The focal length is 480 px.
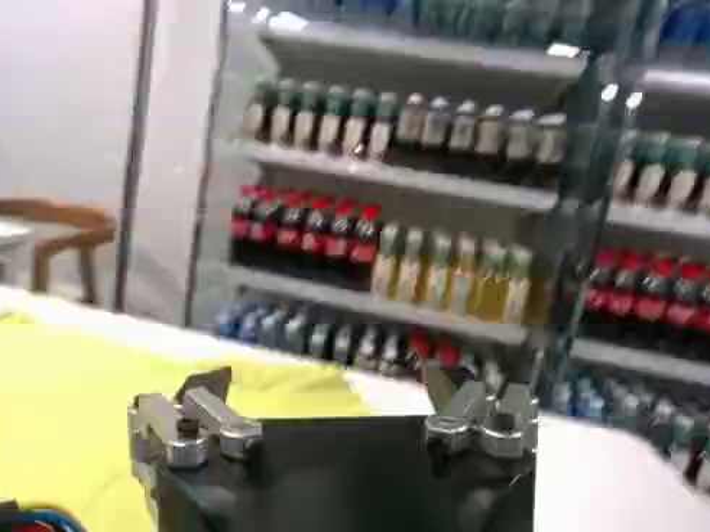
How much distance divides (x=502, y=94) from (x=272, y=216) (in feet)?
2.244

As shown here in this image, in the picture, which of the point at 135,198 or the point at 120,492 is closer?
the point at 120,492

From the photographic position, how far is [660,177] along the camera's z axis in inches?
46.11

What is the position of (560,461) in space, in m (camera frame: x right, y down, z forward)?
(0.183, 0.176, 0.439)

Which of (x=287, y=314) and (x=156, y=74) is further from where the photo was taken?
(x=156, y=74)

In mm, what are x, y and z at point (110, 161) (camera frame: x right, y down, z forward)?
(-1090, -466, 2053)

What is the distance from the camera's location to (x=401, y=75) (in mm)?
1320

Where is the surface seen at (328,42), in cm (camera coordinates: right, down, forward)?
(-7.2, -59.7, 128.7)

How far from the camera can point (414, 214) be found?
135.9 cm

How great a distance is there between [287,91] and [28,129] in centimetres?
153.3

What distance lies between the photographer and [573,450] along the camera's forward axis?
1.521ft

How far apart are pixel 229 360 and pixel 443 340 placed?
96.8 cm

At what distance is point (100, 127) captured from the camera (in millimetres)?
2031

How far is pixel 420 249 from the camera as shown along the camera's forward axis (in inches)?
51.19

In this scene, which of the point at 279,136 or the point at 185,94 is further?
the point at 185,94

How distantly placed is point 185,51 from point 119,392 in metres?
1.873

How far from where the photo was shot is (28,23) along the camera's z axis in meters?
1.989

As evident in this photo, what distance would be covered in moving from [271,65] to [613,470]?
131.5 cm

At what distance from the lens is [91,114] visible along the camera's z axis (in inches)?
79.81

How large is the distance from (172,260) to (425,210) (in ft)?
4.158

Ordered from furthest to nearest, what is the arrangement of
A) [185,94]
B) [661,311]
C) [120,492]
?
[185,94] → [661,311] → [120,492]

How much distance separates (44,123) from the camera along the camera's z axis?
207.2 centimetres

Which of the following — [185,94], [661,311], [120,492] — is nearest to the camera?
[120,492]
